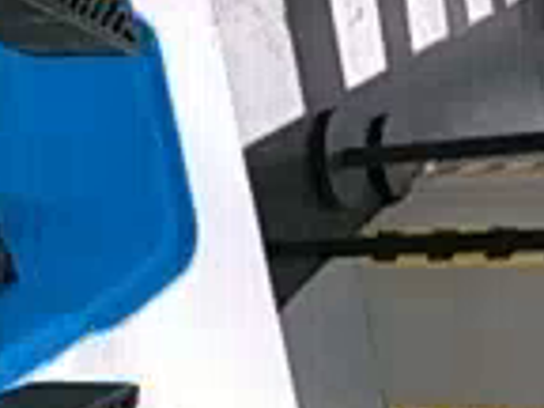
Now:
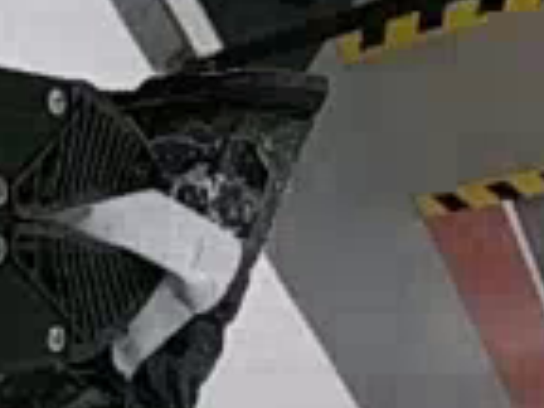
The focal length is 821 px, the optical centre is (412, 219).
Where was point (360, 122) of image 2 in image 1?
[355, 327]
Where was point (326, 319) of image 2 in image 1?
out of view
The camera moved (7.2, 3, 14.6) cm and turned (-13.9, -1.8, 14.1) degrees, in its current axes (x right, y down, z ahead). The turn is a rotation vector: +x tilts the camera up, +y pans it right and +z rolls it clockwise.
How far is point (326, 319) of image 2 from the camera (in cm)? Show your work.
Same point in image 1: out of view, so can't triangulate
Depth by eye: about 218.1 cm
